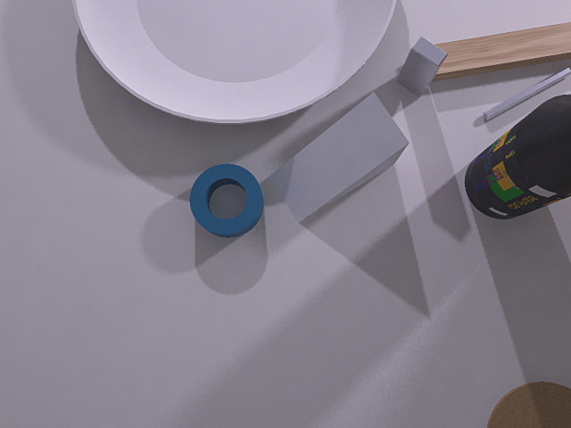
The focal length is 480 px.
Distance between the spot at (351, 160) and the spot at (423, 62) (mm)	88 millimetres
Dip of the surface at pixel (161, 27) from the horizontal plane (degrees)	0°
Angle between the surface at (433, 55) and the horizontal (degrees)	1°
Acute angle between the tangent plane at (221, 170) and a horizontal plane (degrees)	0°
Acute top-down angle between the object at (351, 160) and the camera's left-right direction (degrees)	32°
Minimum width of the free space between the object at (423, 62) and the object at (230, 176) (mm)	144 millimetres
